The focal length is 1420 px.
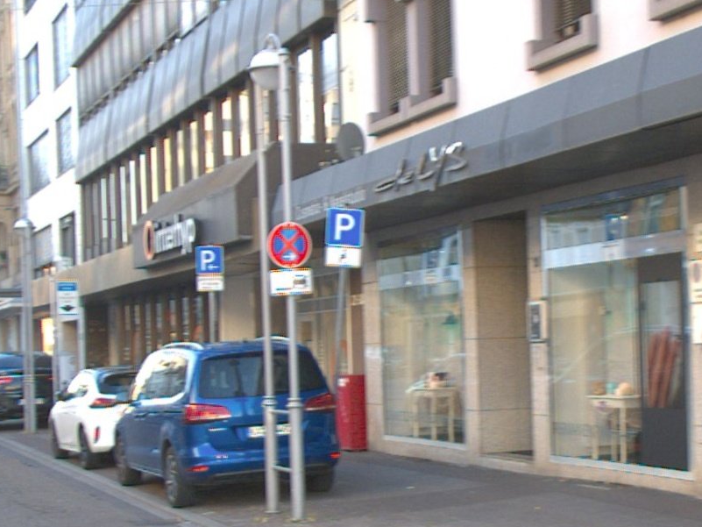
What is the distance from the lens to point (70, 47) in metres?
46.0

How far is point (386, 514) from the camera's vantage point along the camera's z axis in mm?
13226

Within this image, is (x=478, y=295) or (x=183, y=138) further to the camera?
(x=183, y=138)

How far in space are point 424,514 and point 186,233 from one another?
12.2 meters

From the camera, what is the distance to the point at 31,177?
54730 millimetres

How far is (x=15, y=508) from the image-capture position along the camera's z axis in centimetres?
1564

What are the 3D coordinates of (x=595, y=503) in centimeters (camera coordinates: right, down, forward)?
(227, 212, 1293)

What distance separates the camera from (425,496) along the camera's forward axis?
14.4 metres

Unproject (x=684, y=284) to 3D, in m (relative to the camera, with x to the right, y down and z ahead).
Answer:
(3.23, 0.19, 13.55)

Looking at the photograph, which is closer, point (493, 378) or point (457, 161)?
point (457, 161)

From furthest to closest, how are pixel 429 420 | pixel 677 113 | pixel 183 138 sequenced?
pixel 183 138, pixel 429 420, pixel 677 113

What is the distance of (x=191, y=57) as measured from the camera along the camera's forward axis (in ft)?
102

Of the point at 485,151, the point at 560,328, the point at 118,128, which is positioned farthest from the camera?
the point at 118,128

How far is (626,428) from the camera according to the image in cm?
1634

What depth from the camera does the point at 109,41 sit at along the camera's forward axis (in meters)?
40.0

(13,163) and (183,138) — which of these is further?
(13,163)

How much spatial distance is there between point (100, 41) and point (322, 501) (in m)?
28.6

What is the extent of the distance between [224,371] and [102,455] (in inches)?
255

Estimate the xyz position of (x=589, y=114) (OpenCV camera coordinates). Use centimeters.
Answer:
(208, -124, 1237)

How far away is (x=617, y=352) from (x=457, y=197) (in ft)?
9.05

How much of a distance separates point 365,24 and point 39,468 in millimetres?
7929

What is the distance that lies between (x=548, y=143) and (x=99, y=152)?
29.3m

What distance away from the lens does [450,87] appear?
18408mm
